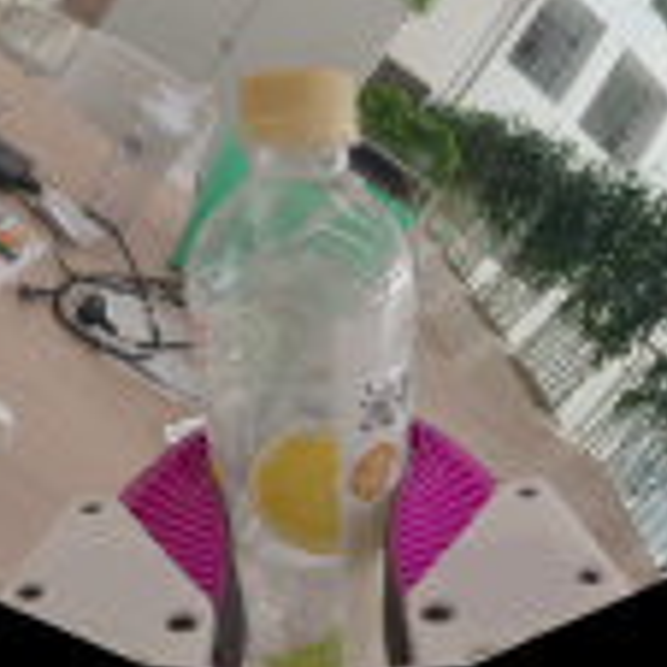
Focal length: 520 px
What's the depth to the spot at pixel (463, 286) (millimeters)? 4060 millimeters.
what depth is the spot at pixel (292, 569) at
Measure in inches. 5.0 inches.
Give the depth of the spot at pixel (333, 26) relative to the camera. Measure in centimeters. 257.4 centimeters.
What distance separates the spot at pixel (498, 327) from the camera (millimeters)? 3707 millimeters.
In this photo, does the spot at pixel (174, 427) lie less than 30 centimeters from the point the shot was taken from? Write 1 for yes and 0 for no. 0
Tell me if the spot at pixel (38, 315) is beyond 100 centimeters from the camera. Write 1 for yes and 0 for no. 0
